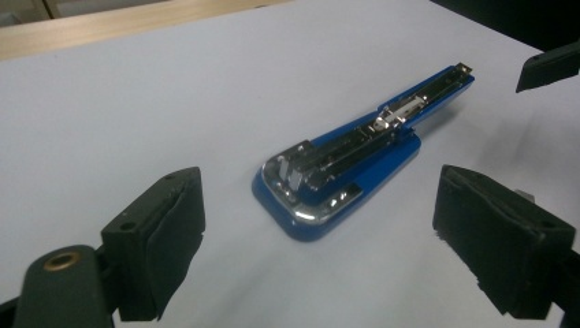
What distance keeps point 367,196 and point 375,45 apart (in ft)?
0.76

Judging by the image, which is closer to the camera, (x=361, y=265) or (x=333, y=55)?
(x=361, y=265)

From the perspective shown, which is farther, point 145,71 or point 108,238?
point 145,71

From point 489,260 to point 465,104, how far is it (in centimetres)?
26.8

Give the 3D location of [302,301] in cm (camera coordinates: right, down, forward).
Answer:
(0.7, 7.0, 15.1)

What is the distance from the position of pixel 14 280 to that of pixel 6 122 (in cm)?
12.4

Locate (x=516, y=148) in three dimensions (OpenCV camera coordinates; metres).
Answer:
(0.201, -0.014, 0.262)

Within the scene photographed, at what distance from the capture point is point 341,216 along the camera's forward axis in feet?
0.59

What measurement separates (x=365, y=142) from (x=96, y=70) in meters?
0.22

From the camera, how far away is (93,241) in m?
0.15

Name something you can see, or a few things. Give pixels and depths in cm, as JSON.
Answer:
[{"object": "stapler", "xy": [342, 175], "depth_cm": 18.4}]

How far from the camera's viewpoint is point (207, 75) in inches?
10.30

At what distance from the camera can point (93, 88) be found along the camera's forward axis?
0.23 metres

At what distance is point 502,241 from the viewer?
0.07 meters

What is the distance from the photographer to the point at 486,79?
335 millimetres

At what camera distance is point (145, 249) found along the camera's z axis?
6.5 centimetres

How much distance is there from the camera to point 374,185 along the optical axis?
0.644ft

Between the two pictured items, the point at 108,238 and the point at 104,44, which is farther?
the point at 104,44
